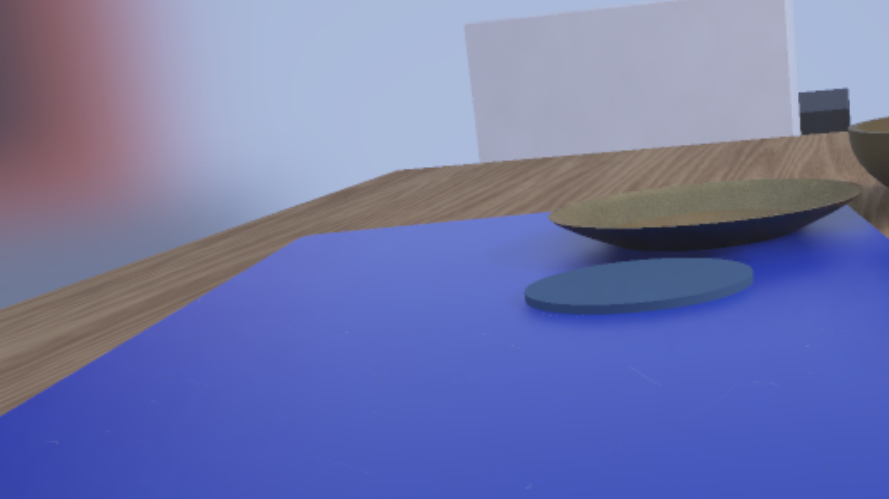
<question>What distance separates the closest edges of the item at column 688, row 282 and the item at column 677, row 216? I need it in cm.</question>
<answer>1.5 centimeters</answer>
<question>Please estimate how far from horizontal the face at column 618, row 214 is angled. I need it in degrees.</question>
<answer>26 deg</answer>
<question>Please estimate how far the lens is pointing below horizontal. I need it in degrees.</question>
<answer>8 deg</answer>
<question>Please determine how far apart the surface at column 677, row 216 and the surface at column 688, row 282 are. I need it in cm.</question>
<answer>20.3 centimeters</answer>
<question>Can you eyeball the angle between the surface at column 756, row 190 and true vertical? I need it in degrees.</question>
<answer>60 deg</answer>
